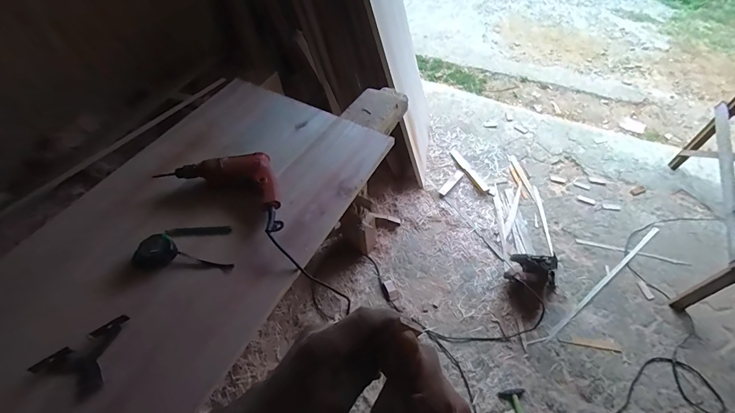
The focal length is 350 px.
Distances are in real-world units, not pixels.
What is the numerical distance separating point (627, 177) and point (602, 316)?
2.783 feet

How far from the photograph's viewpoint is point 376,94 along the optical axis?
3.797 feet

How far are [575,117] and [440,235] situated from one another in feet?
4.711

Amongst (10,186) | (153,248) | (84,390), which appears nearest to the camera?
(84,390)

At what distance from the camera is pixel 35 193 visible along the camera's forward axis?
83.1 cm

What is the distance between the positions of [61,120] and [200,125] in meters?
0.327

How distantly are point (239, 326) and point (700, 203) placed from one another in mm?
2177

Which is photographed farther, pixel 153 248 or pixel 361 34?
pixel 361 34

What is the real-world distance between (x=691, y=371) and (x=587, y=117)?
1.616 metres

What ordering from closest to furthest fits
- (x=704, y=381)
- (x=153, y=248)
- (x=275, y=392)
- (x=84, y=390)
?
(x=275, y=392), (x=84, y=390), (x=153, y=248), (x=704, y=381)

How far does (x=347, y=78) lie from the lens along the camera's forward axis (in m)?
1.568

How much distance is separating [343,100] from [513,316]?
3.880 feet

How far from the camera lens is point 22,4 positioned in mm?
824

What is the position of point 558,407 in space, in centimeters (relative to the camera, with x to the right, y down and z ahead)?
(67.1, 70.7, 121.8)

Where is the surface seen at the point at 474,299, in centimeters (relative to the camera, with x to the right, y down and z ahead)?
(45.0, 39.1, 145.7)

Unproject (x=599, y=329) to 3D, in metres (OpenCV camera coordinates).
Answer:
(0.916, 0.486, 1.369)

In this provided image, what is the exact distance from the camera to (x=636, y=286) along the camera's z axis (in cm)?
146.7

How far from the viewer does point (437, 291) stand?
1.476m

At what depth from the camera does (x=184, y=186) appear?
822 mm

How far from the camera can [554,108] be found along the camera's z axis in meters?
2.370

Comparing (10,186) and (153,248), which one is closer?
(153,248)

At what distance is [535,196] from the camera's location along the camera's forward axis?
1.788 meters
